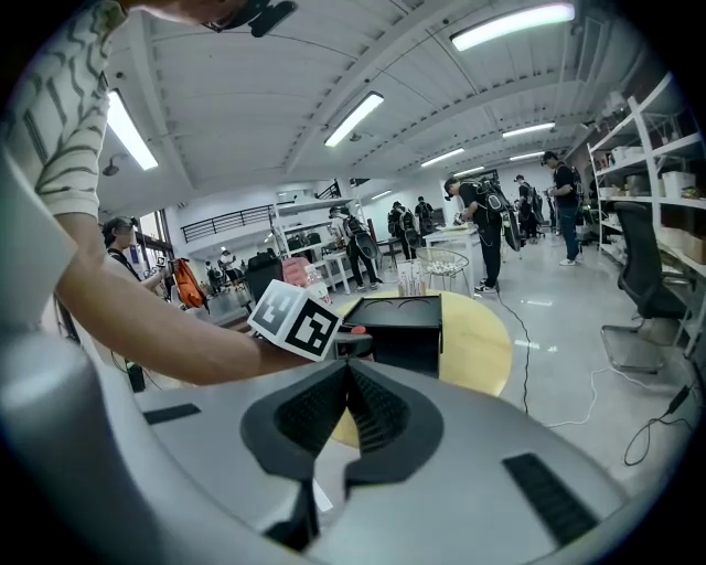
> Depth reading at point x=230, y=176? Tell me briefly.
Estimated at 252 cm.
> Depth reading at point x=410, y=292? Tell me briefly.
Estimated at 61 cm.
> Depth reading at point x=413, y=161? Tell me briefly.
Estimated at 426 cm.
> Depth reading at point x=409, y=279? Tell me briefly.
Estimated at 61 cm.
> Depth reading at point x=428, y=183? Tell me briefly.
Estimated at 442 cm.
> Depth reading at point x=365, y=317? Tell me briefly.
Estimated at 43 cm.
